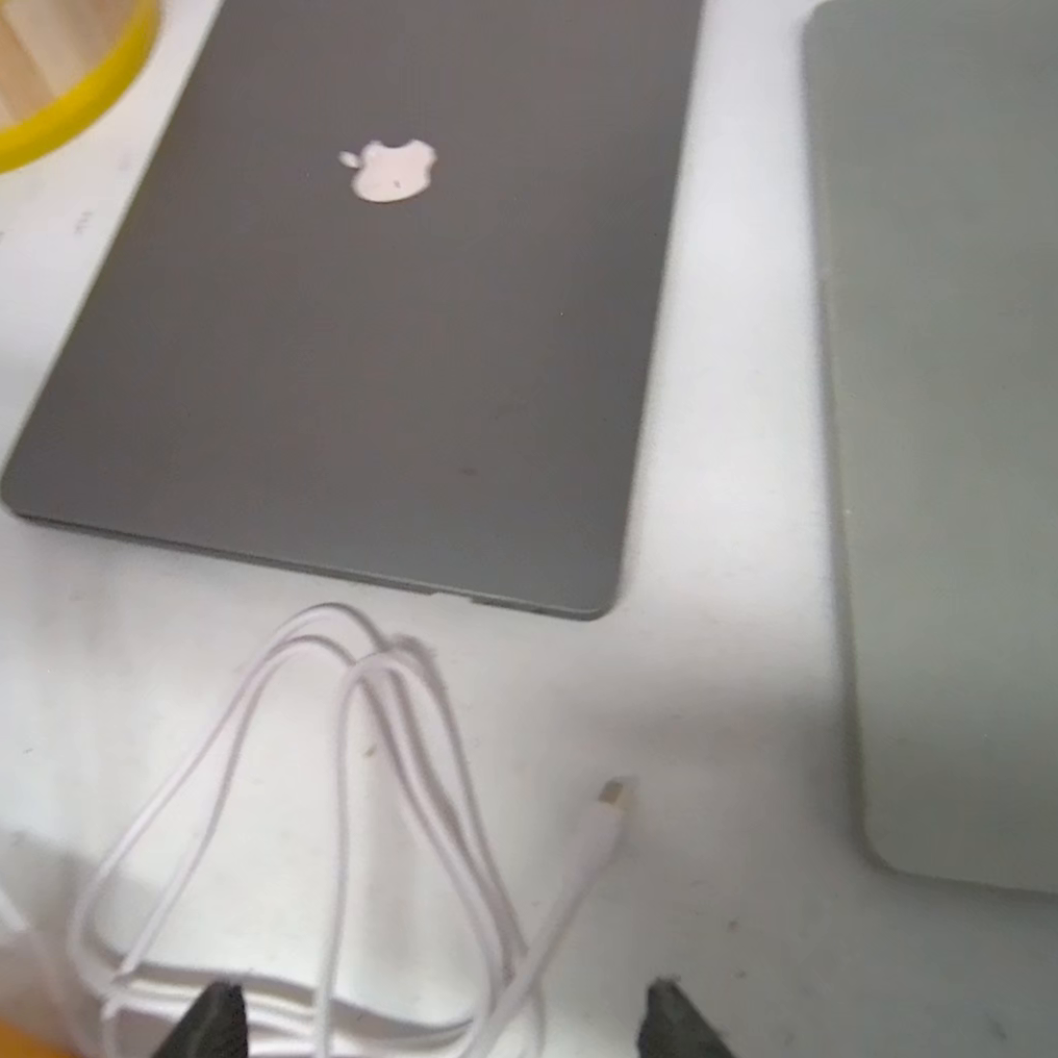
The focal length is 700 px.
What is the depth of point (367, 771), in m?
0.21
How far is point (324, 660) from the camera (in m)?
0.22
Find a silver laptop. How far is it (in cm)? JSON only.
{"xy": [344, 387], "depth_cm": 23.7}
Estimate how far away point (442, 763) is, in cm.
20.3
